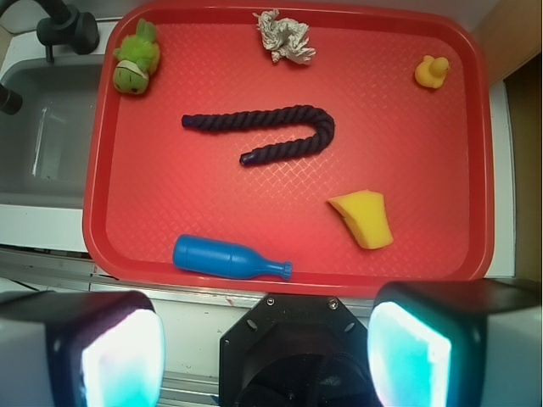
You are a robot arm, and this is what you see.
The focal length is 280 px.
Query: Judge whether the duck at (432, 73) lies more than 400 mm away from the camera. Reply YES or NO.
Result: NO
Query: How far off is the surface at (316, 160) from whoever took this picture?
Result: approx. 290 mm
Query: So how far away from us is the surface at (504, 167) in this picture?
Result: approx. 287 mm
